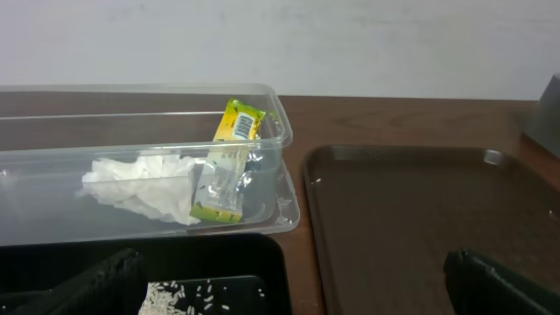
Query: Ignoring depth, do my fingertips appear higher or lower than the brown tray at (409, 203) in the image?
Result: Lower.
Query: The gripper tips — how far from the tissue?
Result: 274 millimetres.
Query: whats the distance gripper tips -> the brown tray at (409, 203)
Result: 312 millimetres.
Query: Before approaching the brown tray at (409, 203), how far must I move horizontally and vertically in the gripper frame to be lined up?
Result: 130 millimetres to the right / 150 millimetres down.
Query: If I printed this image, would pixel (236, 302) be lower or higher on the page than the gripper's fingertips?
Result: Lower.
